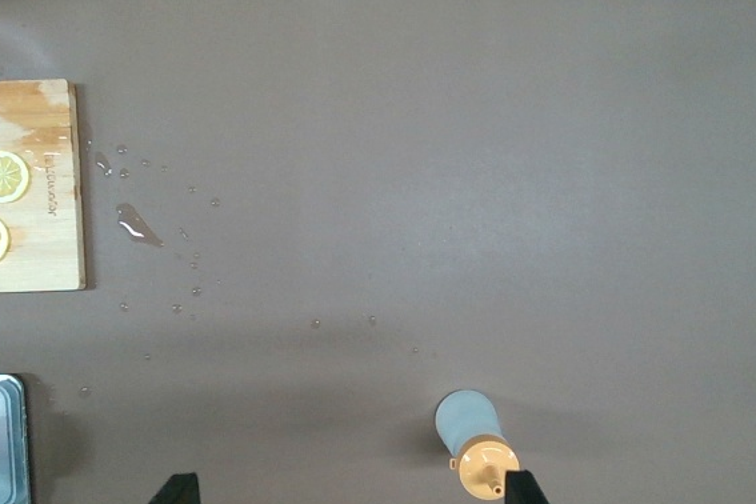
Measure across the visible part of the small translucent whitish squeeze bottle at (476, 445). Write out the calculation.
Real span: about 4.9 cm
Opposite edges: (453, 456), (501, 434)
Apparent span = sqrt((501 - 453)^2 + (456 - 434)^2) = 53 px
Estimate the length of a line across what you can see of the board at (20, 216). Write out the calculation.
Real span: about 23.8 cm
Opposite edges: (17, 82), (22, 291)
Apparent span = sqrt((22 - 17)^2 + (291 - 82)^2) = 209 px
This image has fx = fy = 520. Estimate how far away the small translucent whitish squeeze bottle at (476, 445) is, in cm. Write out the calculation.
Distance from the camera = focal length * real span / apparent span = 520 * 4.9 / 53 = 48.1 cm
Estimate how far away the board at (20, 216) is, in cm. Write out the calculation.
Distance from the camera = focal length * real span / apparent span = 520 * 23.8 / 209 = 59.2 cm
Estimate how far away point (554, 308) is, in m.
0.599
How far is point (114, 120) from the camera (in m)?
0.597
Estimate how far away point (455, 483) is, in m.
0.609
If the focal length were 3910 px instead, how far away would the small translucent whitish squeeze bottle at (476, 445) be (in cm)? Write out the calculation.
Distance from the camera = focal length * real span / apparent span = 3910 * 4.9 / 53 = 361.5 cm
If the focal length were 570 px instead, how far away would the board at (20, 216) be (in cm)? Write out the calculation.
Distance from the camera = focal length * real span / apparent span = 570 * 23.8 / 209 = 64.9 cm
